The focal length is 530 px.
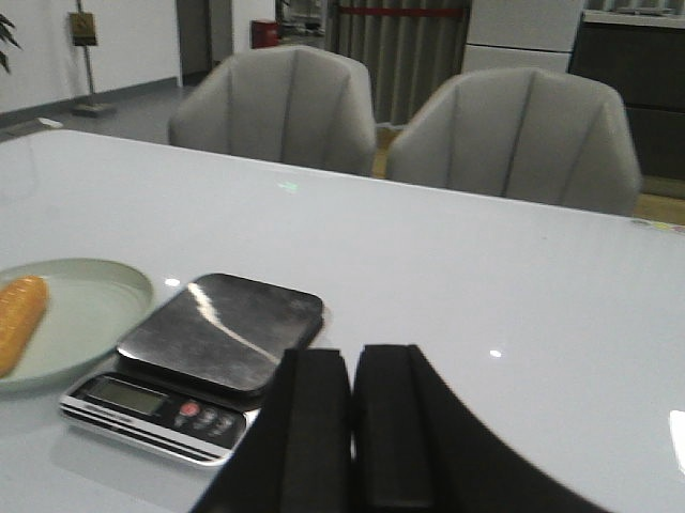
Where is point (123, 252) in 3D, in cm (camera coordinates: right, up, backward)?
(-26.2, -1.1, -64.4)

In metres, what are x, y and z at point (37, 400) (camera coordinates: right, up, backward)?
(-0.238, -0.123, -0.419)

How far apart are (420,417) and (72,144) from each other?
3.587 feet

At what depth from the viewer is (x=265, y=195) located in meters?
0.835

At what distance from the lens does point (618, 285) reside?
624 millimetres

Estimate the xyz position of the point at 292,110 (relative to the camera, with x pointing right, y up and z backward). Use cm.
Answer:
(-11.1, 31.9, -125.9)

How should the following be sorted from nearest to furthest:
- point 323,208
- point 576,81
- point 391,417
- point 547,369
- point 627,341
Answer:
point 391,417 → point 547,369 → point 627,341 → point 323,208 → point 576,81

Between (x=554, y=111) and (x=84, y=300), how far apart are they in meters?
0.938

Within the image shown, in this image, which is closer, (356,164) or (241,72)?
(356,164)

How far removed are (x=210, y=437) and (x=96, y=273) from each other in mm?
279

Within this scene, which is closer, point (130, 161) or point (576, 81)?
point (130, 161)

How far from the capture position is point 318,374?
10.5 cm

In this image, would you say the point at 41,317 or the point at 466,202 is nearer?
the point at 41,317

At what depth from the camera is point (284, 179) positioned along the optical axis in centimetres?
90.3

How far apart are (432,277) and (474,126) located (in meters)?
0.613

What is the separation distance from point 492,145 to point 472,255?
534 millimetres

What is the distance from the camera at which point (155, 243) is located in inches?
26.40

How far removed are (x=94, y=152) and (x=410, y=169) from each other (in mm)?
620

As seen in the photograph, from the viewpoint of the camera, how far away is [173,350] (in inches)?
16.66

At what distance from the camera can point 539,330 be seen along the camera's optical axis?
53.7cm

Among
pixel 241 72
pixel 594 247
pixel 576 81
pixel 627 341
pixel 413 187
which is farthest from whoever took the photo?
pixel 241 72

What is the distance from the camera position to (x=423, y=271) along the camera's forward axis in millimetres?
635

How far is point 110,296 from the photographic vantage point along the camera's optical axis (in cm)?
54.0
